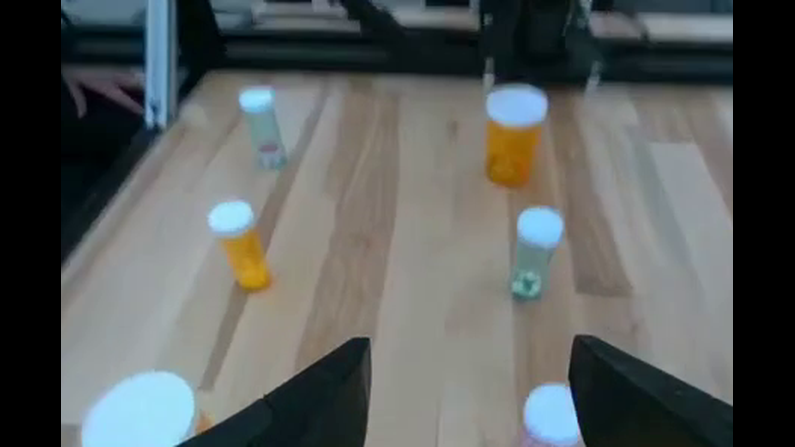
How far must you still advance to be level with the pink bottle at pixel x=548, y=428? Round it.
3 inches.
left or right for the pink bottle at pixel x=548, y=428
Right.
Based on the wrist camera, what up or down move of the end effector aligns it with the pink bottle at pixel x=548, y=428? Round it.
Down: 3 inches.
